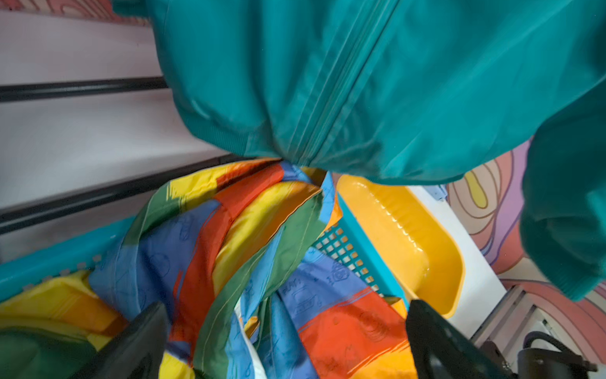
distance camera to the point at x=272, y=267: 25.8 centimetres.
the point at x=385, y=139 distance to camera: 17.3 centimetres.
sensor-to-point at x=248, y=305 distance: 23.9 centimetres.
